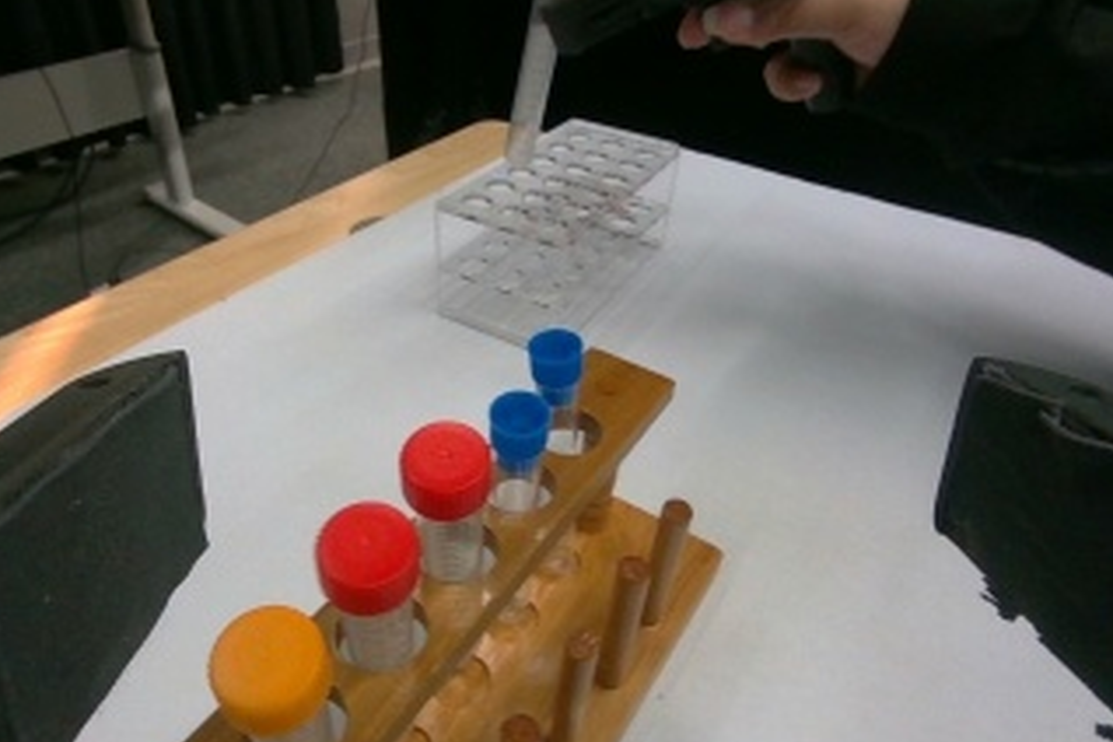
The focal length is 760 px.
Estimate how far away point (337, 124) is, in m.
2.380
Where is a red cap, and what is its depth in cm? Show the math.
Location: (449, 453)
Opposite edges: (446, 421), (446, 519)
Span in pixels = 519 - 421 = 98 px
Actual span: about 2.2 cm
Distance = focal length * actual span / span in pixels = 760 * 2.2 / 98 = 17.1 cm
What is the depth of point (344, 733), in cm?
16.7
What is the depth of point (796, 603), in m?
0.297
